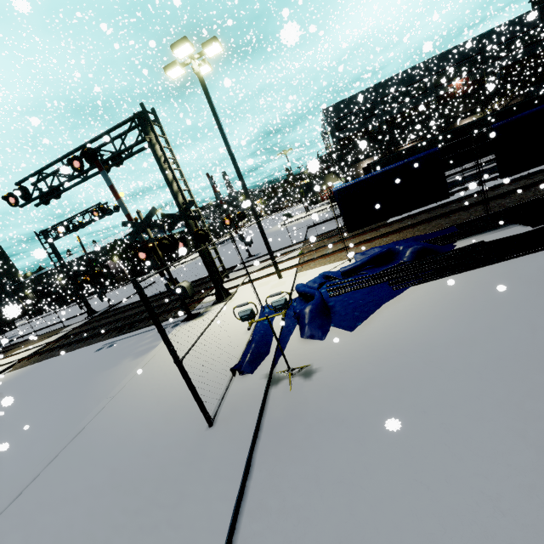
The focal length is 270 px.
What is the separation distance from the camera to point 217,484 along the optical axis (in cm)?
389

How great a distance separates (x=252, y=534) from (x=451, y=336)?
453cm

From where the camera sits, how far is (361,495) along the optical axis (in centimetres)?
321

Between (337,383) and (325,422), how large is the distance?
2.90ft

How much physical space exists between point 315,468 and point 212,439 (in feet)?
6.41

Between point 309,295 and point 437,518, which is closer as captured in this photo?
point 437,518

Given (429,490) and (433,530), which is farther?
(429,490)

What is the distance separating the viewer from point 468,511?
2.71m

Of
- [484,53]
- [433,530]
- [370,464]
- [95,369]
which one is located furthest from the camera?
[484,53]

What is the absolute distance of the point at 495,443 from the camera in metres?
3.18

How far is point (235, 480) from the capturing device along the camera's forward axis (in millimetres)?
3850

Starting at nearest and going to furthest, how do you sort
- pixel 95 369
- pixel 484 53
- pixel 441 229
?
pixel 441 229 < pixel 95 369 < pixel 484 53

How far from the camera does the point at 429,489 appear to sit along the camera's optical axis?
3.01 meters

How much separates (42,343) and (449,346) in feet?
91.2

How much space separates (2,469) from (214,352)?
596 cm

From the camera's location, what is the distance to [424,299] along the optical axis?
6715 mm

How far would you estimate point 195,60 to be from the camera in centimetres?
1083

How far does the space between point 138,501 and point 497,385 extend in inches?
218

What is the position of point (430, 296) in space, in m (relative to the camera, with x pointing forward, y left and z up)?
(6.77, -3.94, -0.60)

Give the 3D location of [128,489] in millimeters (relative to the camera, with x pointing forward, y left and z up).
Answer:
(4430, 2333, -3537)

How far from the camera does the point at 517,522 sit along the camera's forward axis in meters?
2.51

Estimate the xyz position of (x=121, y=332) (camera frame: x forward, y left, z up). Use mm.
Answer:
(16031, 8892, -3582)

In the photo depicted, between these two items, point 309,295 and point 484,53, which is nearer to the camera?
point 309,295
